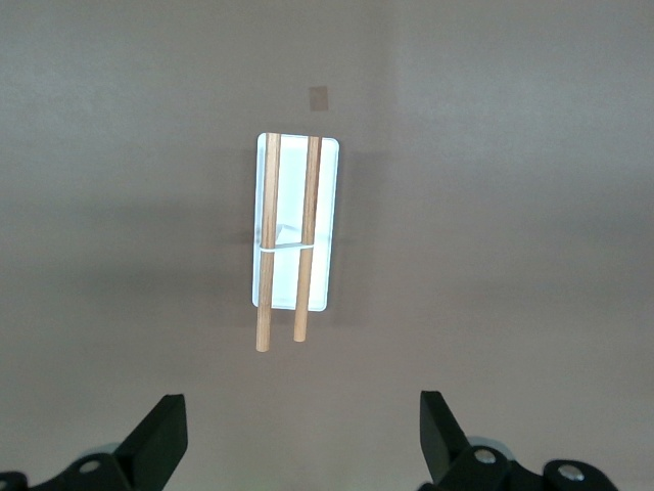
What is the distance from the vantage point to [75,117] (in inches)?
19.85

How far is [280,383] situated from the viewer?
0.606 m

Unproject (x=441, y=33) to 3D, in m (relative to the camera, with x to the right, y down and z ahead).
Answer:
(0.139, -0.269, 0.488)

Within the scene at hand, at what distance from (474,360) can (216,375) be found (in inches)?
15.53

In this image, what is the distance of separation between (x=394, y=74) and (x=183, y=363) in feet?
1.657

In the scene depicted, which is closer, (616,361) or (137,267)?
(137,267)

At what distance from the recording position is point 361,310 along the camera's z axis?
57.8 cm

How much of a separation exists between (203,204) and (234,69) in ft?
0.582

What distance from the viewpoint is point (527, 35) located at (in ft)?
1.611

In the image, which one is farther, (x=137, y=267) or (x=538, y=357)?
(x=538, y=357)

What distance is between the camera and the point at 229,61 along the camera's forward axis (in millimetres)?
492

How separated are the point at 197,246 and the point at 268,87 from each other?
23.2cm

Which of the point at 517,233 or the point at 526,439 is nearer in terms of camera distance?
the point at 517,233

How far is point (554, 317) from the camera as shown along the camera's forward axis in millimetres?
587

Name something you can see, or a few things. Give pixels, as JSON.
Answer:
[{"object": "rack", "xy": [296, 233]}]

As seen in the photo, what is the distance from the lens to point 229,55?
19.30 inches

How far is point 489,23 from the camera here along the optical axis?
487 mm

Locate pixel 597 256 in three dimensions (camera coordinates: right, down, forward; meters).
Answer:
(0.384, 0.009, 0.565)
